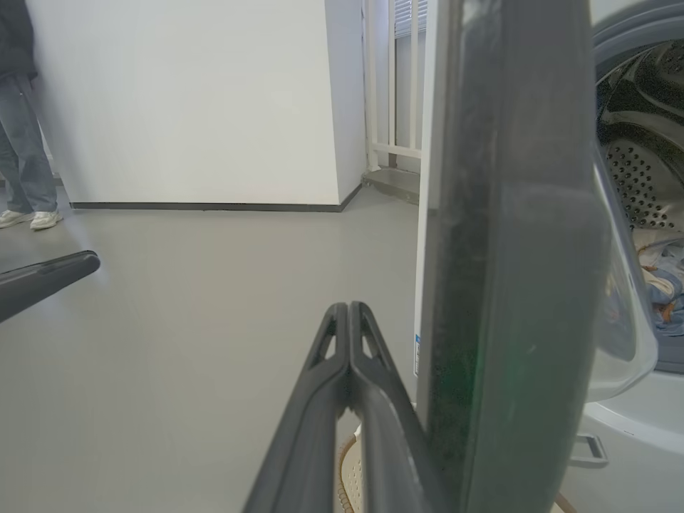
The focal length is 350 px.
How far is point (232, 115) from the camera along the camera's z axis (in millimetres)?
1527

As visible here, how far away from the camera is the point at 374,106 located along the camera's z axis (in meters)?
1.657

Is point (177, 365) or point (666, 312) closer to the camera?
point (666, 312)

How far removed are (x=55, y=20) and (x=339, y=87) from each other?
1.176m

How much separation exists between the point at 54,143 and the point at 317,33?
131.9cm

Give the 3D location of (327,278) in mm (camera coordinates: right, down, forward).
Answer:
(-47, 72, 1129)

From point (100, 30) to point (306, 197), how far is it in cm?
107.4

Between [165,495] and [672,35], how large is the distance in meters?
0.801

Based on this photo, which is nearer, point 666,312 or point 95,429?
point 666,312

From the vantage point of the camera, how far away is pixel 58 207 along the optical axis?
1686mm

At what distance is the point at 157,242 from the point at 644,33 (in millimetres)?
1549

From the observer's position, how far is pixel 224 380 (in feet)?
2.419

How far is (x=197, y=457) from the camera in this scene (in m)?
0.578

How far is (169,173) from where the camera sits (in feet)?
5.444

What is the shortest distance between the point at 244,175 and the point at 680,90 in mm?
1541

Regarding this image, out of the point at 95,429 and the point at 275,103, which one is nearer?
the point at 95,429

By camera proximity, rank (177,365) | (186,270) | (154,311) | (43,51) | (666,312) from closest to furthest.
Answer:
(666,312), (177,365), (154,311), (186,270), (43,51)

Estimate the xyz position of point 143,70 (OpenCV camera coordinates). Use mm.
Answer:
(-831, -782, 1416)

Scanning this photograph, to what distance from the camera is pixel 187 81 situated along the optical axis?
144.9cm

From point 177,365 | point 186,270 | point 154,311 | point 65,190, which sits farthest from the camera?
point 65,190

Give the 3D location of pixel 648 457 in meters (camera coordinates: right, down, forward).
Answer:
(0.302, 0.197, 0.331)

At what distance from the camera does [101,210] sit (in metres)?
1.753

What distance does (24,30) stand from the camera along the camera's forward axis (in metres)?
1.246
